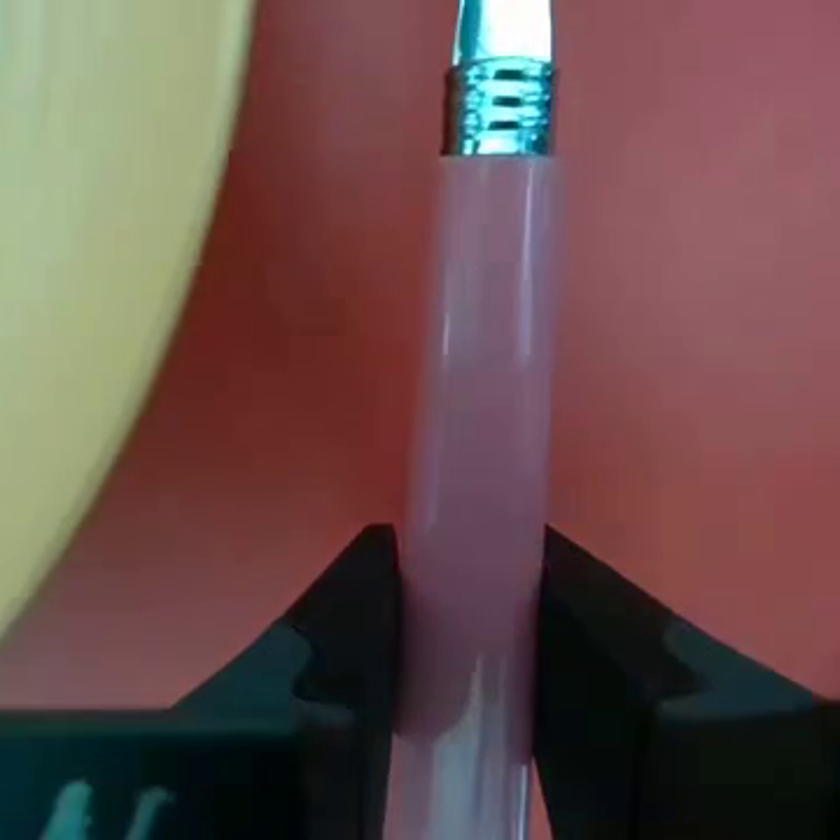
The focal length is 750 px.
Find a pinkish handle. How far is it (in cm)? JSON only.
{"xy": [474, 516], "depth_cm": 8.5}
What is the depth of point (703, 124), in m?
0.105
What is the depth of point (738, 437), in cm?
11.6
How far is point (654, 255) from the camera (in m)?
0.109
